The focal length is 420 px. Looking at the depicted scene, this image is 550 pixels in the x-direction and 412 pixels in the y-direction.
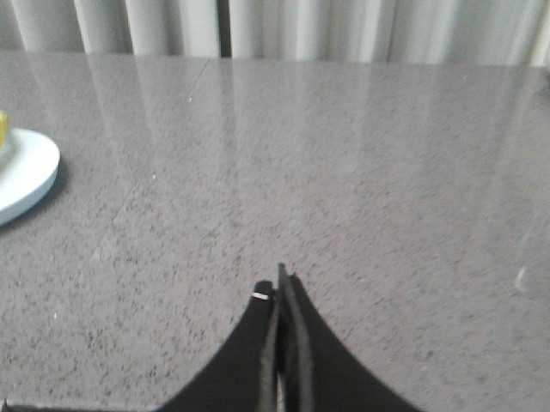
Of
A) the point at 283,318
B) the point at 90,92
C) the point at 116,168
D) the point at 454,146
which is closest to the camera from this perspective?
the point at 283,318

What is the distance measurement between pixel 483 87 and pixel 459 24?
0.527ft

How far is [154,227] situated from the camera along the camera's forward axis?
1.125ft

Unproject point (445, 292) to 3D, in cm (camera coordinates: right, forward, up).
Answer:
(11.8, 29.1, -6.6)

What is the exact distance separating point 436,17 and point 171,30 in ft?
1.501

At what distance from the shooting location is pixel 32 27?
0.735 meters

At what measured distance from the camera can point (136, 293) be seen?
285 mm

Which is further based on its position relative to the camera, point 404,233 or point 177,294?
point 404,233

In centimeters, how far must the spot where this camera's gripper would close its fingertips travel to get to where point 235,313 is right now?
16.4

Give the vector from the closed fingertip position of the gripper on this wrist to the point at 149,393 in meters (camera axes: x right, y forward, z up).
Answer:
(-0.069, 0.111, -0.073)

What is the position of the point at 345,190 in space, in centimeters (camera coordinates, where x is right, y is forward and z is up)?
(6.8, 39.5, 0.6)

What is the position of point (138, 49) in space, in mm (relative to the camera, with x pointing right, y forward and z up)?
(-236, 753, 260)

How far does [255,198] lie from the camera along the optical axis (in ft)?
1.248

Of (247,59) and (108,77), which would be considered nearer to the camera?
(108,77)

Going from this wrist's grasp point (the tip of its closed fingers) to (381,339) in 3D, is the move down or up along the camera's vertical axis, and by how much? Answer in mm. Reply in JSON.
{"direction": "down", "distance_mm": 55}

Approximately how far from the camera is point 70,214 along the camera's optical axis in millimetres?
357

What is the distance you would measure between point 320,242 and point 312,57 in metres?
0.503

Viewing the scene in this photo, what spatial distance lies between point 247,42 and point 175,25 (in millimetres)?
132

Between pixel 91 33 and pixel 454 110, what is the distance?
1.971 ft

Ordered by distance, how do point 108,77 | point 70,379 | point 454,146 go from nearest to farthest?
point 70,379
point 454,146
point 108,77

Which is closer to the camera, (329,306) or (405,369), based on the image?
(405,369)

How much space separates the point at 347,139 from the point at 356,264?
0.207 m

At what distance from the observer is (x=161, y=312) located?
0.272 metres

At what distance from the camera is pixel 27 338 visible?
0.834ft

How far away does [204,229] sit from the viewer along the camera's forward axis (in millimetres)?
342

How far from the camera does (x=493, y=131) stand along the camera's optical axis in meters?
0.506

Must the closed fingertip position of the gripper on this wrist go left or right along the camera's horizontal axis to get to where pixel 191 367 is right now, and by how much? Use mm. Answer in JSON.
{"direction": "left", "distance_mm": 49}
